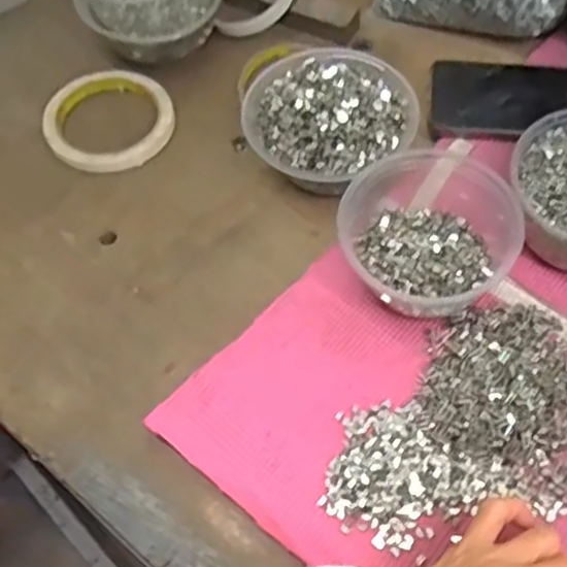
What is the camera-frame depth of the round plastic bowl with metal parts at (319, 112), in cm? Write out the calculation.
Edge pixels: (240, 121), (419, 121)
Real span across the view ≈ 13.2 cm
Span in pixels = 419 − 240 = 179 px
Focal length ≈ 700 px
Depth = focal length × real span / span in pixels = 700 × 13.2 / 179 = 51.6 cm
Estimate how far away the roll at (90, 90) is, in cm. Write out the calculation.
Edge pixels: (41, 121), (176, 121)
Real span across the view ≈ 10.6 cm
Span in pixels = 176 − 41 = 135 px
Depth = focal length × real span / span in pixels = 700 × 10.6 / 135 = 55.0 cm
